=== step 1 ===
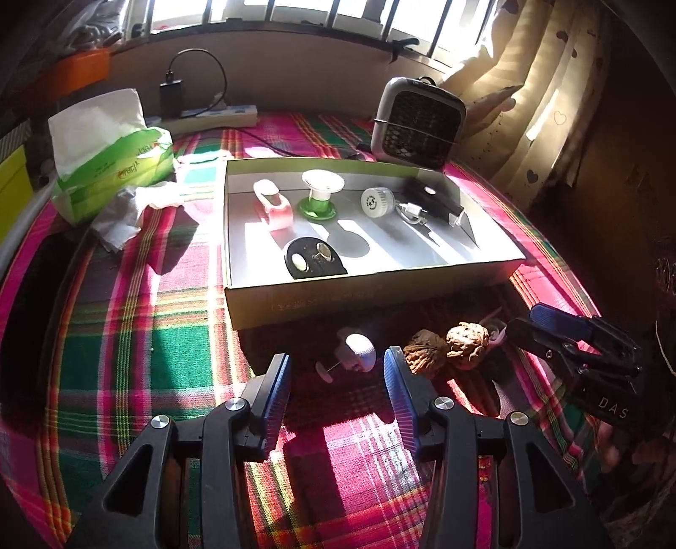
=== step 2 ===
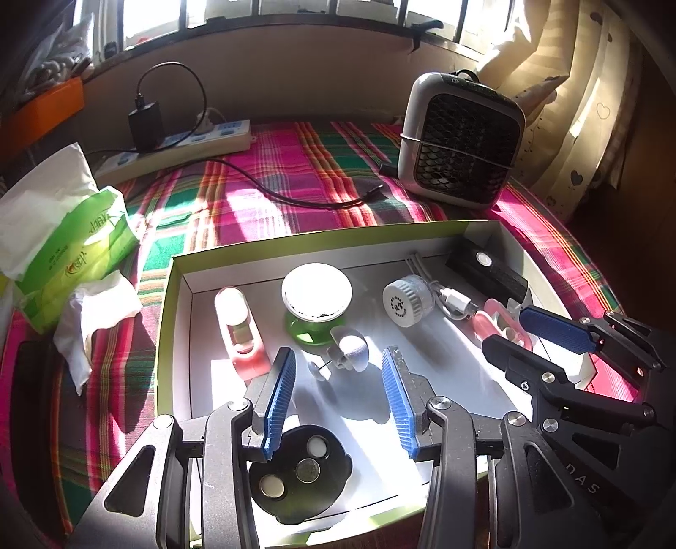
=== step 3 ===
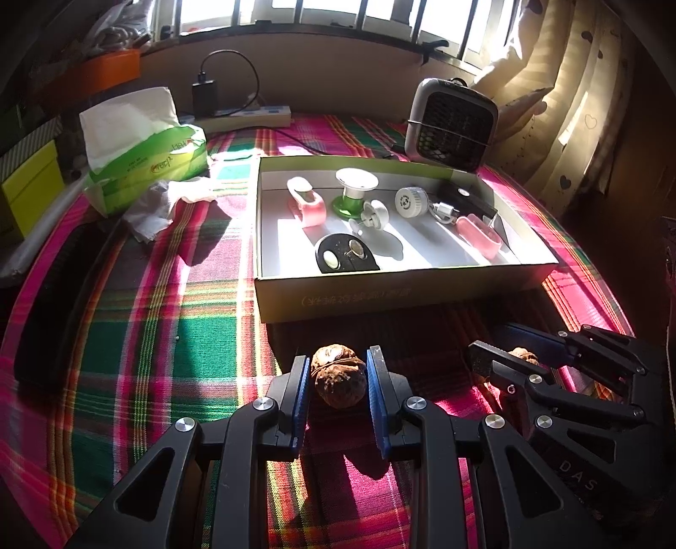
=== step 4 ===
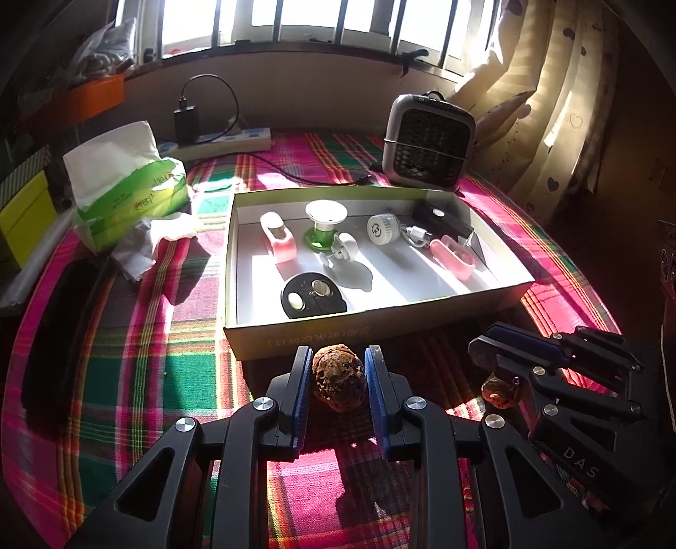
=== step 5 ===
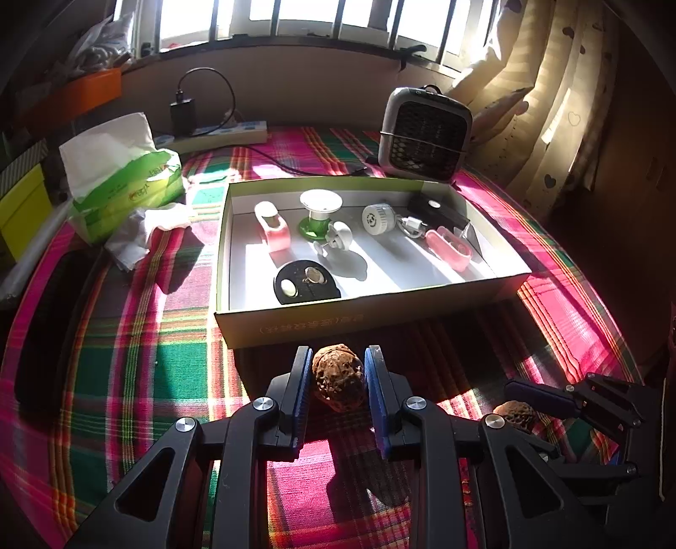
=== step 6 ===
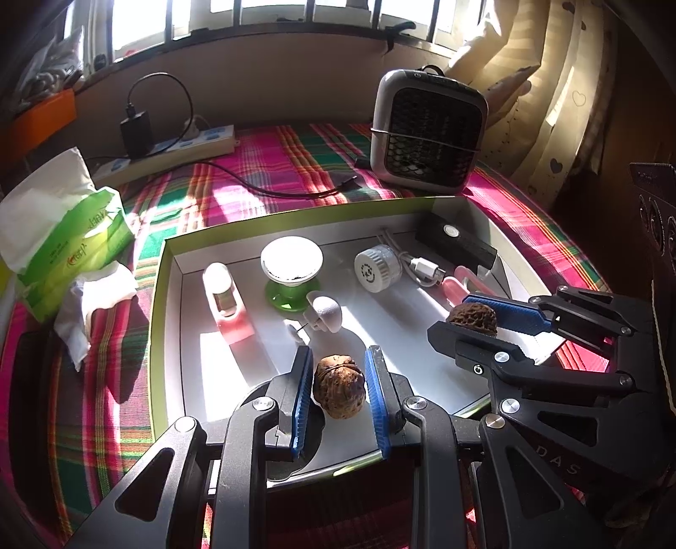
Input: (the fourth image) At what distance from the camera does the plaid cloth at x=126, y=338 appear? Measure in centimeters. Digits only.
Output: 14.2
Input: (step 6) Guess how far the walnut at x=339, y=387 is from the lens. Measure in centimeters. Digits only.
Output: 10.1
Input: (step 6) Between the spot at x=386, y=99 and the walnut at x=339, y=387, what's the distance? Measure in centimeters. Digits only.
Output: 24.6
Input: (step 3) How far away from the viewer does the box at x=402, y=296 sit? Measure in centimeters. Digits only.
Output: 14.4
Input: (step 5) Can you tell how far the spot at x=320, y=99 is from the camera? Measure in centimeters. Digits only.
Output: 48.5
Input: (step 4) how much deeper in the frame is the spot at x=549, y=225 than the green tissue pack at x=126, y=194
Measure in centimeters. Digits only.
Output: 52.0
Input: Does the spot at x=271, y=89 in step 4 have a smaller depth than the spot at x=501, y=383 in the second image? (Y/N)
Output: N
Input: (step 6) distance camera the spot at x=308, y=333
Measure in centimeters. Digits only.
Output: 14.8
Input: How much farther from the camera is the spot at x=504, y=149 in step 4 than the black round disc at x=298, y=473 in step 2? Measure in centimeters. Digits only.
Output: 52.2
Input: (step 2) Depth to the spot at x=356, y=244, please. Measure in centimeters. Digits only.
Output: 16.2
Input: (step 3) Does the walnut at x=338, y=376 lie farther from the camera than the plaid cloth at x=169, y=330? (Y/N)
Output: N
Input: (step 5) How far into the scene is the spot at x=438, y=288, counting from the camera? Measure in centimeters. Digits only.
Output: 14.9
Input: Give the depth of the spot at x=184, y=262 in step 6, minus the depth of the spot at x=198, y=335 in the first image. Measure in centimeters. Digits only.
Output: 2.9
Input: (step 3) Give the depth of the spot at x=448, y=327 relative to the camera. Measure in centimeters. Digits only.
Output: 15.6
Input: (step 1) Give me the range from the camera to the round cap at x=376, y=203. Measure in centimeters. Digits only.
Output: 21.8
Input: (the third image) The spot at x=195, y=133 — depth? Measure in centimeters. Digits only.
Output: 22.1
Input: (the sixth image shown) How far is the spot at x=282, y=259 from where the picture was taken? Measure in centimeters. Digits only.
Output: 14.0
